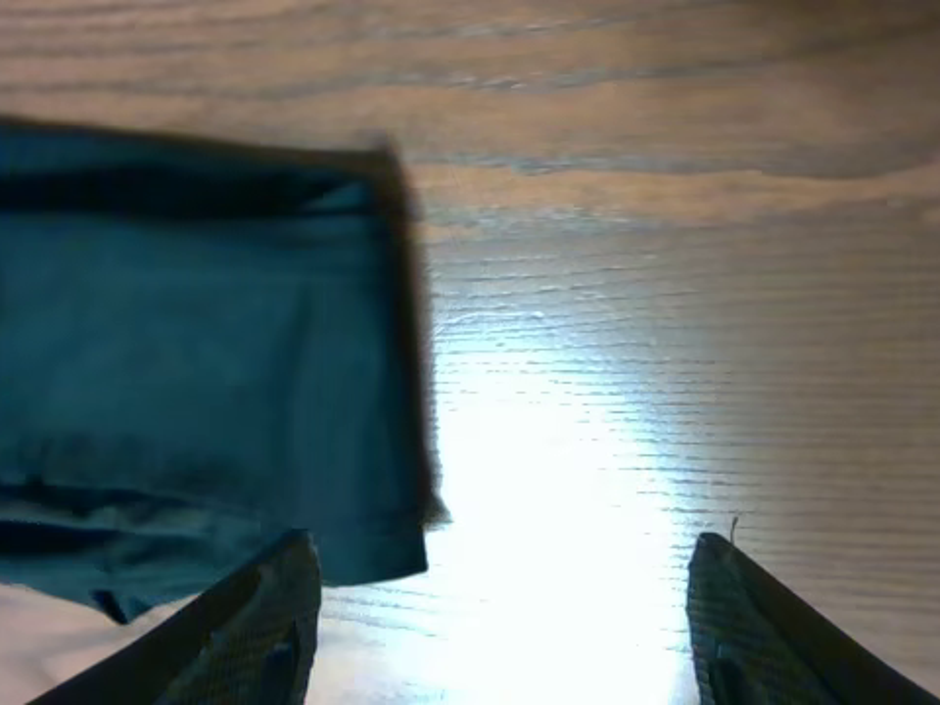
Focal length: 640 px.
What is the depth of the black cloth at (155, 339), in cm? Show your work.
Physical span ≈ 19.7 cm
Edges: (155, 141), (155, 602)
Span in the image = 602 − 141 = 461 px
Distance = focal length × physical span ÷ span in the image = 640 × 19.7 ÷ 461 = 27.3 cm
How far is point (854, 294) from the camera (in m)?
0.201
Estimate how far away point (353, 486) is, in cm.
24.7
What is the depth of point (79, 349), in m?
0.254
